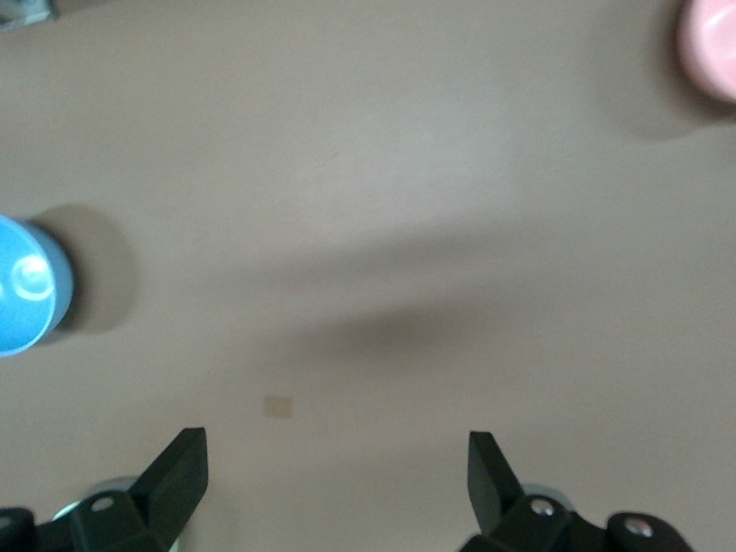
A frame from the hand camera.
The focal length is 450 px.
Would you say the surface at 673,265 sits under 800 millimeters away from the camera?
Yes

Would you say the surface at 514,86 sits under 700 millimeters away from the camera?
Yes

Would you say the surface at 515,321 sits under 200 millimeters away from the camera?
No

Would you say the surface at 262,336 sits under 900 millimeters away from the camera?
Yes

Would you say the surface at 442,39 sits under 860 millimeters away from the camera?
Yes

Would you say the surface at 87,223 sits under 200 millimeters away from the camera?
No

